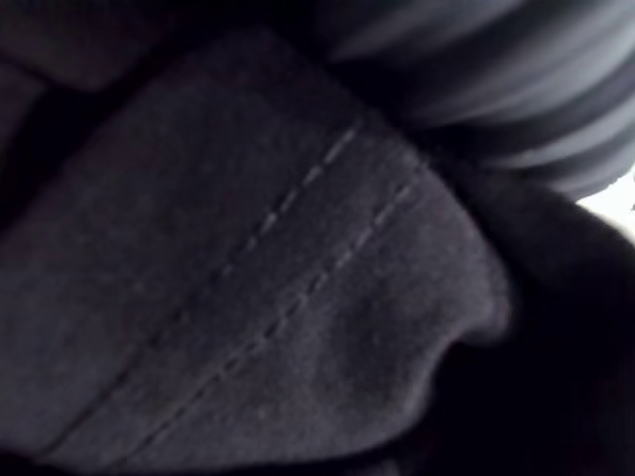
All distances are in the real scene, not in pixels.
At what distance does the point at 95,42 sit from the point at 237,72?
0.022m

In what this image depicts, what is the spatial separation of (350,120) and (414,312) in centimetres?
3.5

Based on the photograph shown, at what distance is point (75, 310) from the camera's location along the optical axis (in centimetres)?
4.7

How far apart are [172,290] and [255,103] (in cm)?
3.3

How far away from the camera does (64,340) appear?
0.152 feet

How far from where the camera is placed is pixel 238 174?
49mm

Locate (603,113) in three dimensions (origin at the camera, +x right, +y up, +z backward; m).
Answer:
(0.048, 0.024, -0.052)

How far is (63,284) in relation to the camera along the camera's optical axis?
1.84 inches

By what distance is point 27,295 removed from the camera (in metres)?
0.045

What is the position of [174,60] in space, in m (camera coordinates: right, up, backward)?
(-0.024, 0.030, -0.048)

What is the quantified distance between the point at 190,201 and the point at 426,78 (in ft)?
0.141

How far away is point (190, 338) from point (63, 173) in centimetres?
3.2

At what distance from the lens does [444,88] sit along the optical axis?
0.048 m

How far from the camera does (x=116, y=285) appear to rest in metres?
0.048

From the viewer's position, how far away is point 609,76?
4.8 centimetres

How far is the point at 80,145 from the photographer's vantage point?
4.6cm

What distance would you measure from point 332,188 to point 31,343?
0.052 m

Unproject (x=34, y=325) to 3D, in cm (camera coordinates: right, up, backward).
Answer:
(-4.4, -1.2, -4.5)
